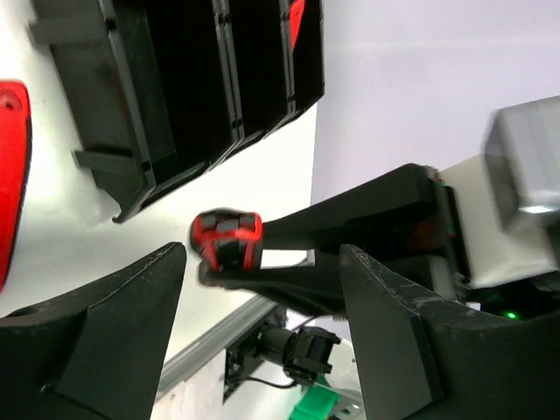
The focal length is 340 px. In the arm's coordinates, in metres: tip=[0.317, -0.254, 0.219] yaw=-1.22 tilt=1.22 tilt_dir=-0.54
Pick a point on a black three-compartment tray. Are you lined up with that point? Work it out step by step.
Black three-compartment tray: pixel (131, 105)
Going straight down, the gripper lands at: (233, 247)
Gap right in the image ≈ 0.047 m (as if seen from straight overhead; perspective puts the point's pixel left of the landing spot)
Gap up in the image ≈ 0.066 m
Image right, in the arm's axes = (cos(yaw), sin(yaw)) = (cos(-1.22), sin(-1.22)) = (0.344, -0.939)
Image up, in the arm's axes = (-sin(yaw), cos(yaw)) = (0.939, 0.344)
Move = gap right × image right + gap up × image up = 0.047 × (0.344, -0.939) + 0.066 × (0.939, 0.344) = (0.078, -0.021) m
New position = tip + move = (0.317, -0.254) + (0.078, -0.021) = (0.395, -0.275) m
Distance to move = √(0.078² + (-0.021)²) = 0.081 m
Lined up (within 0.02 m)? 0.081 ≥ 0.02, so no
